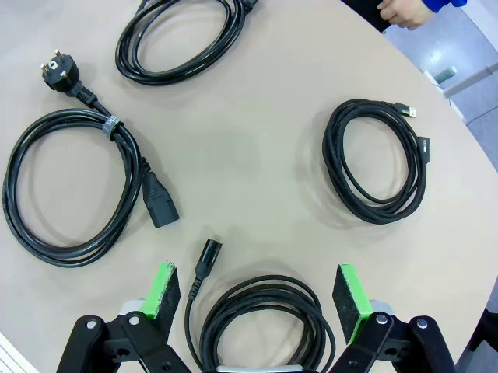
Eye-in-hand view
- the small plug seen at (158, 201) actual length (centimeters): 5.6
